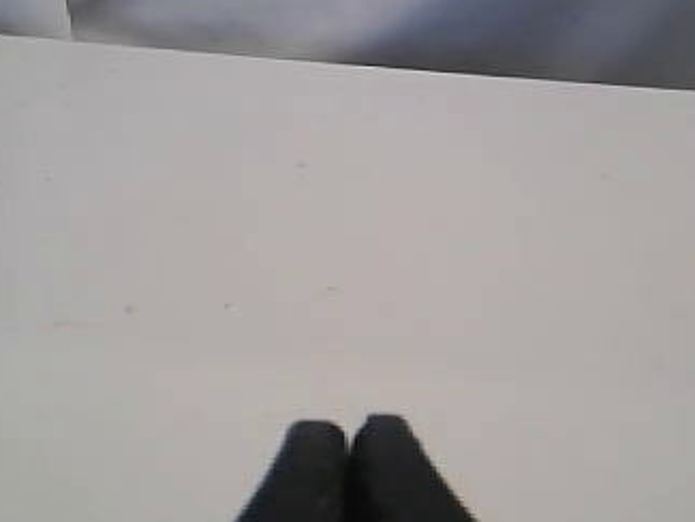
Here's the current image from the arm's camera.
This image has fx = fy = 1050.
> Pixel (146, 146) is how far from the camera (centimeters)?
Around 60.3 centimeters
